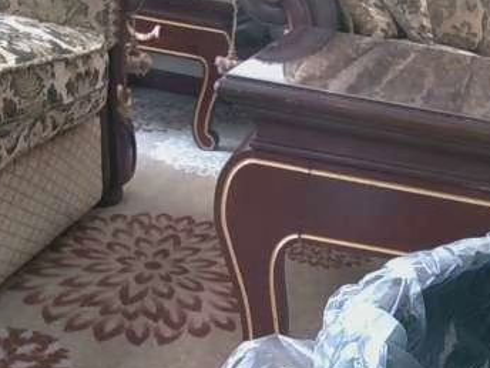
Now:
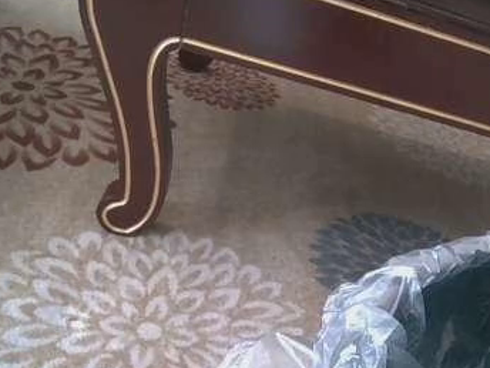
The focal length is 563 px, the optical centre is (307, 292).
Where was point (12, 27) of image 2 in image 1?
[142, 213]
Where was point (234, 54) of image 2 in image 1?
[344, 243]
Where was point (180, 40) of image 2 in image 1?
[298, 236]
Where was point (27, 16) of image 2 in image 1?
[154, 201]
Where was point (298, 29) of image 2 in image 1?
[403, 219]
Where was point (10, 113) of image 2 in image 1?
[143, 292]
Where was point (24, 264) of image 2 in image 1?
out of view
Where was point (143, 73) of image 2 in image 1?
[266, 265]
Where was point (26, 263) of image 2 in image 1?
out of view
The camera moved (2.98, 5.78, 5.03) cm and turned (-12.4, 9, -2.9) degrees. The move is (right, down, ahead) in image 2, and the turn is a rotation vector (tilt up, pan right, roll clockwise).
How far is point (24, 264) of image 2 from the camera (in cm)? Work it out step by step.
In image 1: out of view, so can't triangulate
Estimated depth ≈ 73.1 cm
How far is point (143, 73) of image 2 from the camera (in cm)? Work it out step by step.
In image 1: (266, 265)
Lens distortion: small
Without the rotation = (266, 265) rotated by (12.4, -9, 2.9) degrees = (177, 133)
Parallax in y = 133 - 73 = 60 px
Pixels from centre = 133 - 292 = -159 px
Depth = (focal length × move down - pixels from centre × move ahead) / parallax = (563 × 5.78 - (-159) × 5.03) / 60 = (3254.14 - (-799.77)) / 60 = 4053.91 / 60 = 67.6 cm
